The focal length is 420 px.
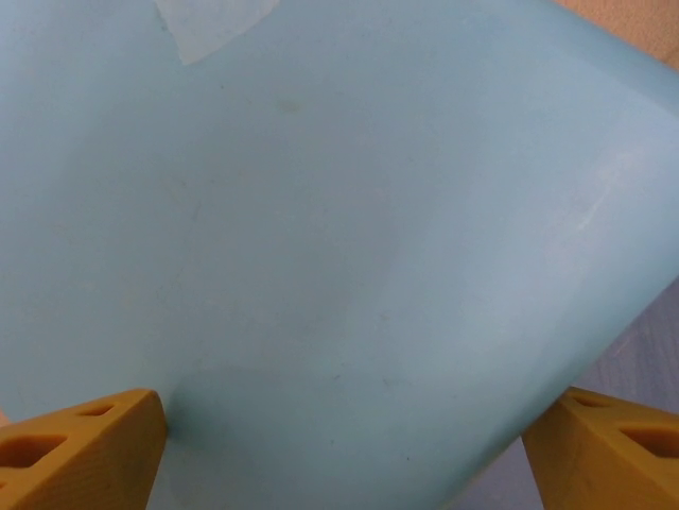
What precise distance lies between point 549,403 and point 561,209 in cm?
3.4

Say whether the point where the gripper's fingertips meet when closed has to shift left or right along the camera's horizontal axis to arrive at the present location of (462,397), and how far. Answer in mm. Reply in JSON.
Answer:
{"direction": "right", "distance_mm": 22}

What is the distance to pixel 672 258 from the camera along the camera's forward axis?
0.061 m

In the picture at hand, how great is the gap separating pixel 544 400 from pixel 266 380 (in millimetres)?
52

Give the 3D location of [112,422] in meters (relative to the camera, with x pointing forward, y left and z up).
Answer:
(0.075, 0.041, -0.031)

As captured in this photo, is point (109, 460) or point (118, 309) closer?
point (109, 460)

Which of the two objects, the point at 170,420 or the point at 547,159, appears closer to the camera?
the point at 547,159

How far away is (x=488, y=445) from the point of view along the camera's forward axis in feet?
0.241

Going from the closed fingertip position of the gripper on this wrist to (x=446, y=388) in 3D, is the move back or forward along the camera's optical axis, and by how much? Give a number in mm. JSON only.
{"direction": "back", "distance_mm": 20}

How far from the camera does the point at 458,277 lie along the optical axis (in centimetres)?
7.2

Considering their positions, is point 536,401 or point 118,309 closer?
point 536,401

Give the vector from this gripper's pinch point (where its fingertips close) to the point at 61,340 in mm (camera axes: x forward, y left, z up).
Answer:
(9, 69, 12)

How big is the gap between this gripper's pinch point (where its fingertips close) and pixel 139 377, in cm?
4.7

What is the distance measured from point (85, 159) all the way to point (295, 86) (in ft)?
0.183

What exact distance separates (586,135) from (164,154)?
0.082 m

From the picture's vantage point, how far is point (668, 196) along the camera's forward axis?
2.40 inches

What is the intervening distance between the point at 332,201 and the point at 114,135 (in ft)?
0.184

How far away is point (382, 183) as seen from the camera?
76 mm

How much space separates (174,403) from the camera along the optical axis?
0.304ft

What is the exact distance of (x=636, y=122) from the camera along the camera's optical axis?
0.205 ft

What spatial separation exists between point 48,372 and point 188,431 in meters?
0.043

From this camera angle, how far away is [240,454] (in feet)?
0.287

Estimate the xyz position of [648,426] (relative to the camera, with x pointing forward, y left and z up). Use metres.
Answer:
(0.070, -0.054, -0.030)

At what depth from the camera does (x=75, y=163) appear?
0.099 metres

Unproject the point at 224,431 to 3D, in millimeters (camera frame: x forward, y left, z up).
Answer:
(88, 24, -39)
